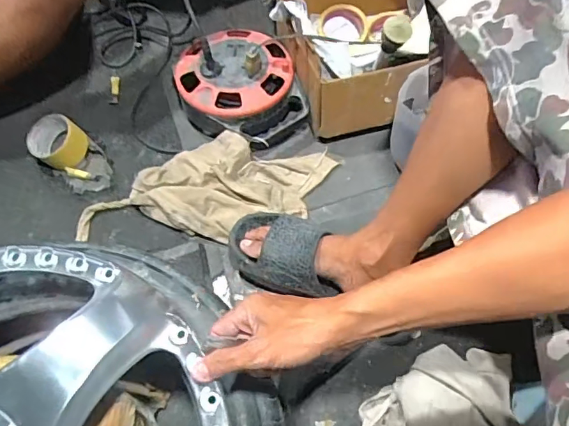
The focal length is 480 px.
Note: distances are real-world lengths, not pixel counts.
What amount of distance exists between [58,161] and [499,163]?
71.6 cm

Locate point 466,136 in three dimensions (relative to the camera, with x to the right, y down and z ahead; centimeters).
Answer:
(18.1, -7.6, 47.7)

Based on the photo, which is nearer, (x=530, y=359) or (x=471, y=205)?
(x=471, y=205)

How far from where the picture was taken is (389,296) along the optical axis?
0.387m

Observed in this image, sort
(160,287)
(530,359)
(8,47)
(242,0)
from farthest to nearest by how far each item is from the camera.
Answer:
(242,0), (8,47), (530,359), (160,287)

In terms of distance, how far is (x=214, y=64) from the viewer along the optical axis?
0.829 meters

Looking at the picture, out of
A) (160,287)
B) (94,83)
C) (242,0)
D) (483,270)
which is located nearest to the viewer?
(483,270)

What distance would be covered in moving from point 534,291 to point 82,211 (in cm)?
67.6

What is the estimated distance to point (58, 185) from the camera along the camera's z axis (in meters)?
0.836

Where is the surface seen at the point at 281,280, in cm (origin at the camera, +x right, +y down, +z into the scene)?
(-0.3, 9.4, 67.2)

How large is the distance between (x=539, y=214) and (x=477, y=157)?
0.465ft

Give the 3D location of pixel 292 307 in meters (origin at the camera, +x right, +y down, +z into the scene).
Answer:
(0.007, 0.081, 0.417)

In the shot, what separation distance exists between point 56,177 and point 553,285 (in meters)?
0.781

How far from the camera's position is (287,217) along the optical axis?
72.3 cm

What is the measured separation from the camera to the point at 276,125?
2.748 feet

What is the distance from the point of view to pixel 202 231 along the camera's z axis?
759 mm

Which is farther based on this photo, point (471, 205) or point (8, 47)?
point (8, 47)

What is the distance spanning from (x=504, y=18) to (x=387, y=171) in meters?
0.435

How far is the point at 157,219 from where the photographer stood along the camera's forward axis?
2.559 feet

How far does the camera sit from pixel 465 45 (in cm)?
43.8

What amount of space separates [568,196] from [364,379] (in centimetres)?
40.0

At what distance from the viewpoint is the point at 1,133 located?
0.881 meters

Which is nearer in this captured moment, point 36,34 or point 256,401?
point 256,401
